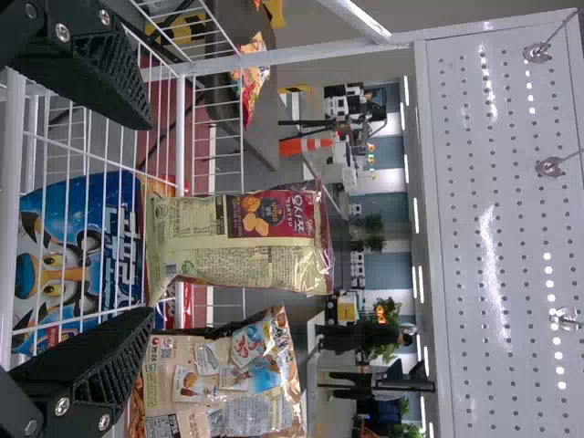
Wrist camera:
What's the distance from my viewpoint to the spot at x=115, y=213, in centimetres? 46.8 cm or so.
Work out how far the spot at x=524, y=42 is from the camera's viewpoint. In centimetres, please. About 44.0 cm.
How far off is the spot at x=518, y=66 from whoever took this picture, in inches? Close to 17.3 in.
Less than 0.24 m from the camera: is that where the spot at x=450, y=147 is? Nope
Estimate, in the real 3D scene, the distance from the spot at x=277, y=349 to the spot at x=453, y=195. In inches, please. The distance is about 11.2 in.
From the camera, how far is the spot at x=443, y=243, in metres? Maybe 0.438 m.
